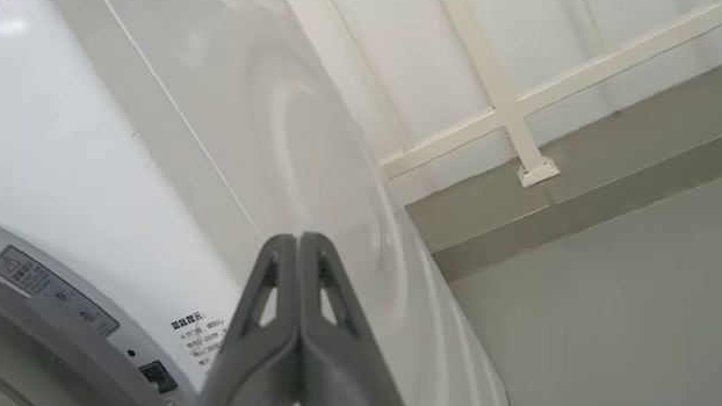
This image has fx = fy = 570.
> ok so the point at (186,204) and the point at (496,138), which one is further away from the camera in this shot
The point at (496,138) is the more distant one.
> What depth would a depth sensor at the camera report for the point at (262,179) (cm)?
Approximately 34.9 cm.
> depth from camera for the point at (73,289)
(Unit: cm)
28.1 cm or so.
> How far is it from the point at (626,27) over to the point at (496,138) (cm)?
I'd say 28.5 cm.
> what depth is the point at (678,291) at
(Unit: cm)
It's about 82.1 cm away.
> How far does the camera sit from the point at (554,111) (cm)?
Looks like 111.2 cm.
